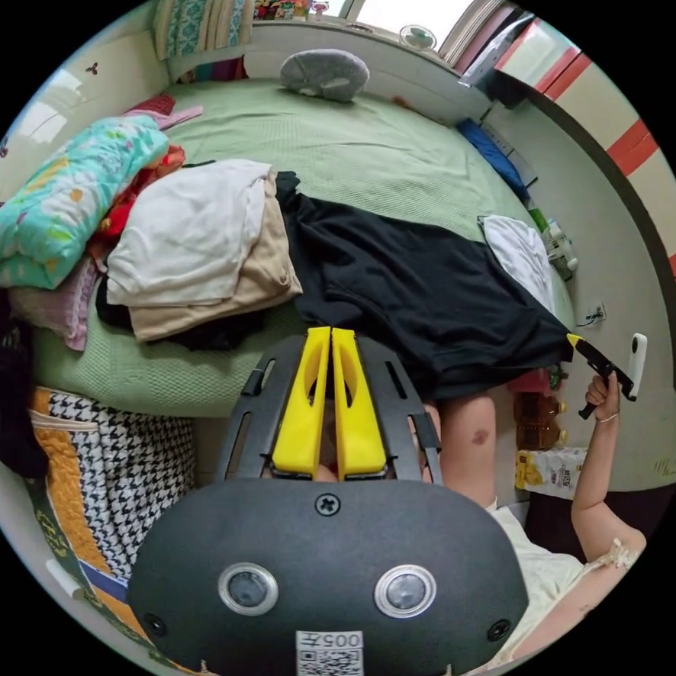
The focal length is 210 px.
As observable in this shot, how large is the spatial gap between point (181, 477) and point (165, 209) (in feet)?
2.172

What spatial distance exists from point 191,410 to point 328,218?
1.514 feet

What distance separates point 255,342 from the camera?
1.116 ft

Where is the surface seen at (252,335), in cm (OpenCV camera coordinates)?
(-14.4, -0.5, 34.0)

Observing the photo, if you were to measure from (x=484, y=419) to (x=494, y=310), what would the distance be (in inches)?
10.93

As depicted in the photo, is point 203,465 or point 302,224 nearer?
point 302,224

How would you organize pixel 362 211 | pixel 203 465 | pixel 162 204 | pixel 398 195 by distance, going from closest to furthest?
1. pixel 162 204
2. pixel 362 211
3. pixel 398 195
4. pixel 203 465

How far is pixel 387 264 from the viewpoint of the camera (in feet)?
1.391

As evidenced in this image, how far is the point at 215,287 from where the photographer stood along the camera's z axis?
27.3 cm

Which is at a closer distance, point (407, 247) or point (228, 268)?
point (228, 268)

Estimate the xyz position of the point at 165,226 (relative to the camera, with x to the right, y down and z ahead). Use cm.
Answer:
(-28.4, -18.8, 25.6)

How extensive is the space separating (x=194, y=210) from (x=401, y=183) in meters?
0.558

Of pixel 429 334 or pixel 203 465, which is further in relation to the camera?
pixel 203 465

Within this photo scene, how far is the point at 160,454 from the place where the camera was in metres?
0.365

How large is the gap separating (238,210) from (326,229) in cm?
18.2

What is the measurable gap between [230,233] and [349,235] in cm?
23.4

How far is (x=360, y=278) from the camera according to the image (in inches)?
15.37

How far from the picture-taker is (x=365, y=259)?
0.408 meters

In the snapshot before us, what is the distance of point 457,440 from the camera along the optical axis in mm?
339

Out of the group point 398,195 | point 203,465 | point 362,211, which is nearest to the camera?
point 362,211

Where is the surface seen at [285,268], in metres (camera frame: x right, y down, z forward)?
(-0.077, -0.104, 0.302)

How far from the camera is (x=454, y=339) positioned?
41.0 centimetres

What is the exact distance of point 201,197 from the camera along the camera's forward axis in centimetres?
27.5
